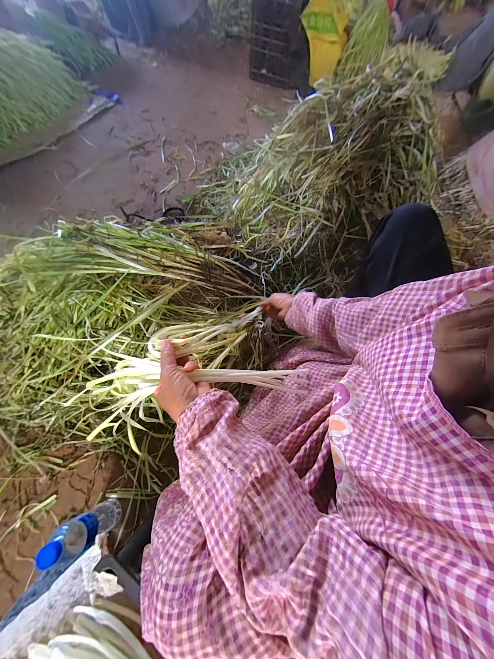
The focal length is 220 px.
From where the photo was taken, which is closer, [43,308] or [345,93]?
[43,308]

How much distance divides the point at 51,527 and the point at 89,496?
95 millimetres

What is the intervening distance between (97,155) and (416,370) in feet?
5.256

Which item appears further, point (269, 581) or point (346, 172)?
point (346, 172)

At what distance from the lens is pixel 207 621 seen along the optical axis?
0.607 ft

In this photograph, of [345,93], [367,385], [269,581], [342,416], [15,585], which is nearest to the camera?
[269,581]

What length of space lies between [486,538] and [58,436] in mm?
819

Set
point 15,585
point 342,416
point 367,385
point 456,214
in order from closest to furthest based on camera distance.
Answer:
point 342,416 < point 367,385 < point 15,585 < point 456,214

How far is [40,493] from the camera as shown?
548 mm

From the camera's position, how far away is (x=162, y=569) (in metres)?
0.211

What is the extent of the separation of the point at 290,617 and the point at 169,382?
23.3cm

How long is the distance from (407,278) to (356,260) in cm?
35.0

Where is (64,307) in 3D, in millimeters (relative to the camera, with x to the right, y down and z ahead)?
(-409, -50, 488)

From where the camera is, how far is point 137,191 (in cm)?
101.9

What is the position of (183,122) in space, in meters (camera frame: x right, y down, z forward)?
(-0.362, -1.190, 1.248)

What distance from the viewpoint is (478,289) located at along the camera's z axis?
195mm

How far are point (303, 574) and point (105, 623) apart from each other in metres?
0.336

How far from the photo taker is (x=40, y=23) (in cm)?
126.9

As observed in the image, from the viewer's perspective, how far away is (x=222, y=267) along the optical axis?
2.162 feet

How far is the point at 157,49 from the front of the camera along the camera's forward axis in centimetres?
171.7

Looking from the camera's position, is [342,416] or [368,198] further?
[368,198]

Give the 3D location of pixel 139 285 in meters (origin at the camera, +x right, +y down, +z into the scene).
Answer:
(-0.265, -0.109, 0.537)

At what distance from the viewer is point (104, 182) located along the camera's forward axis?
1.053m
